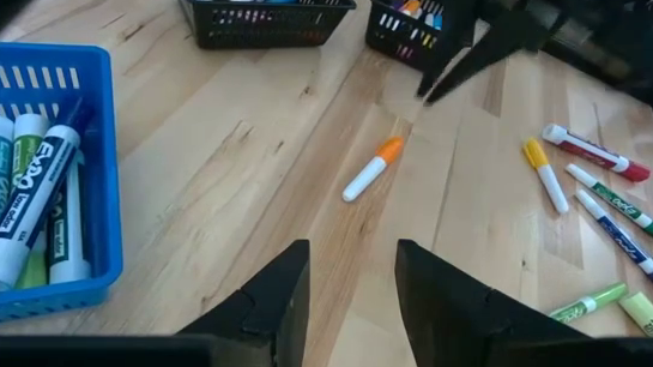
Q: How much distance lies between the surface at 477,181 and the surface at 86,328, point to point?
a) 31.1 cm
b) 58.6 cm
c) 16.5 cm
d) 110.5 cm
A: a
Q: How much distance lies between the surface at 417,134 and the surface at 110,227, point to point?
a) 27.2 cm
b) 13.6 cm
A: a
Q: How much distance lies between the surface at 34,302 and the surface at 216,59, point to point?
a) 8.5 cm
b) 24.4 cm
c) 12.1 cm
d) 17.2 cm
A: b
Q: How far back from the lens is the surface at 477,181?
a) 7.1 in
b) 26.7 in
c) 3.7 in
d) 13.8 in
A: d
